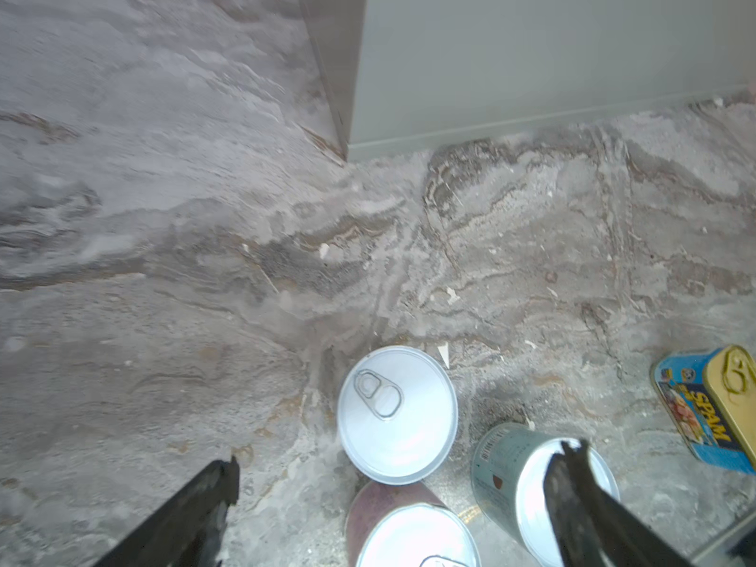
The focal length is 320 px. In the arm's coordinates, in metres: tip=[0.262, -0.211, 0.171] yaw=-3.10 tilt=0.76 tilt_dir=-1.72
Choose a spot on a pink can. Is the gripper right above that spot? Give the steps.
Pink can: pixel (402, 530)
Where the gripper would land: (352, 433)
Gap right in the image: about 0.030 m
Gap up in the image: about -0.048 m
Image right, in the arm's axes = (cos(yaw), sin(yaw)) = (cos(-3.10), sin(-3.10)) = (-0.999, -0.042)
Image up, in the arm's axes = (-sin(yaw), cos(yaw)) = (0.042, -0.999)
Move = gap right * image right + gap up * image up = 0.030 * (-0.999, -0.042) + (-0.048) * (0.042, -0.999) = (-0.032, 0.047) m
New position = tip + move = (0.262, -0.211) + (-0.032, 0.047) = (0.230, -0.164) m
Length of the move = sqrt((-0.032)^2 + 0.047^2) = 0.057 m
Lined up (within 0.02 m)? 0.057 >= 0.02, so no
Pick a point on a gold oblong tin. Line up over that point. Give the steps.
Gold oblong tin: pixel (752, 400)
Where the gripper would land: (352, 433)
Gap right in the image: about 0.334 m
Gap up in the image: about 0.013 m
Image right, in the arm's axes = (cos(yaw), sin(yaw)) = (cos(-3.10), sin(-3.10)) = (-0.999, -0.042)
Image up, in the arm's axes = (-sin(yaw), cos(yaw)) = (0.042, -0.999)
Move = gap right * image right + gap up * image up = 0.334 * (-0.999, -0.042) + 0.013 * (0.042, -0.999) = (-0.333, -0.027) m
New position = tip + move = (0.262, -0.211) + (-0.333, -0.027) = (-0.071, -0.238) m
Length of the move = sqrt((-0.333)^2 + (-0.027)^2) = 0.334 m
Lined up before the move (within 0.02 m)? 0.334 >= 0.02, so no
